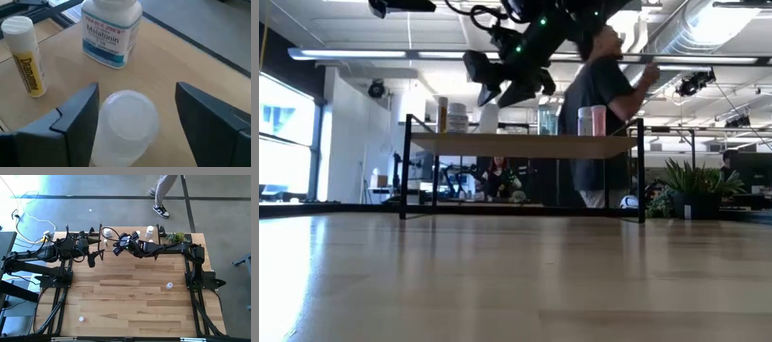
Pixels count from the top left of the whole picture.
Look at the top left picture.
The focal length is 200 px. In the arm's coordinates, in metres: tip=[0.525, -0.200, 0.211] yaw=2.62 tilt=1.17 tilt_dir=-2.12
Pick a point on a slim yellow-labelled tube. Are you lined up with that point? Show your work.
Slim yellow-labelled tube: pixel (27, 62)
Where the gripper would land if lowered straight down: (140, 93)
Gap right in the picture ≈ -0.076 m
Gap up in the picture ≈ 0.034 m
Picture right, in the arm's axes = (cos(yaw), sin(yaw)) = (cos(2.62), sin(2.62)) = (-0.867, 0.498)
Picture up, in the arm's axes = (-sin(yaw), cos(yaw)) = (-0.498, -0.867)
Move = gap right × picture right + gap up × picture up = -0.076 × (-0.867, 0.498) + 0.034 × (-0.498, -0.867) = (0.049, -0.067) m
Target = tip + move = (0.525, -0.200) + (0.049, -0.067) = (0.574, -0.267) m
Distance to move = √(0.049² + (-0.067)²) = 0.083 m
Lined up (within 0.02 m)? 0.083 ≥ 0.02, so no
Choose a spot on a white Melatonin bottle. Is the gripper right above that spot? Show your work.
White Melatonin bottle: pixel (112, 17)
Where the gripper would land if lowered straight down: (140, 93)
Gap right in the picture ≈ -0.019 m
Gap up in the picture ≈ 0.073 m
Picture right, in the arm's axes = (cos(yaw), sin(yaw)) = (cos(2.62), sin(2.62)) = (-0.867, 0.498)
Picture up, in the arm's axes = (-sin(yaw), cos(yaw)) = (-0.498, -0.867)
Move = gap right × picture right + gap up × picture up = -0.019 × (-0.867, 0.498) + 0.073 × (-0.498, -0.867) = (-0.020, -0.073) m
Target = tip + move = (0.525, -0.200) + (-0.020, -0.073) = (0.505, -0.273) m
Distance to move = √((-0.020)² + (-0.073)²) = 0.076 m
Lined up (within 0.02 m)? 0.076 ≥ 0.02, so no
